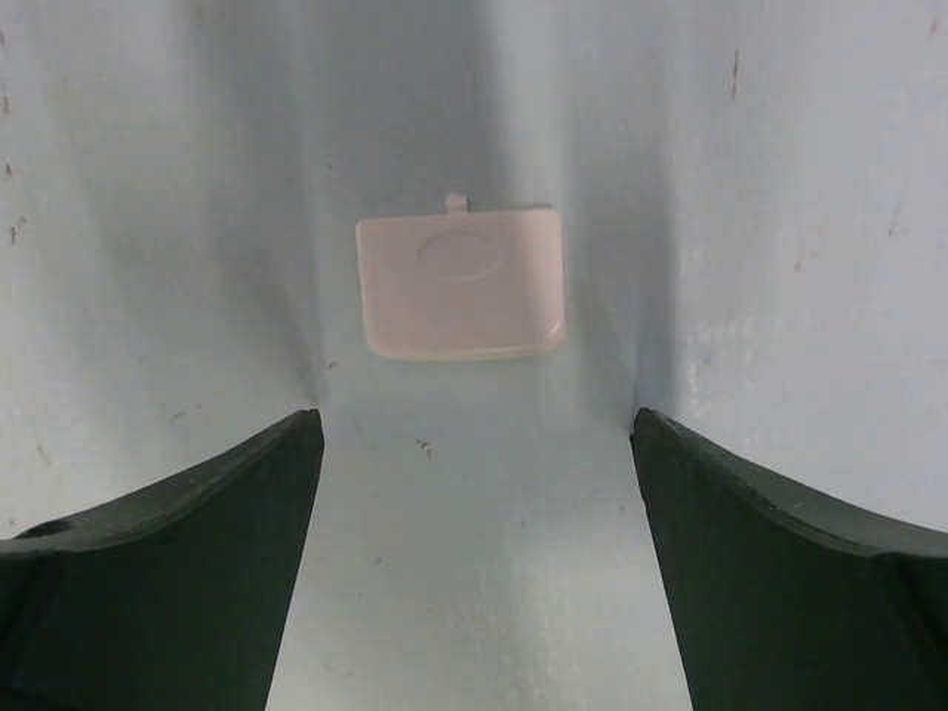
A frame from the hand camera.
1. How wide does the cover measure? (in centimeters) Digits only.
5.1
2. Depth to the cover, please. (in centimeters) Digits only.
14.4
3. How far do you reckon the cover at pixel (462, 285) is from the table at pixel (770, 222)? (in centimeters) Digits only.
7.4
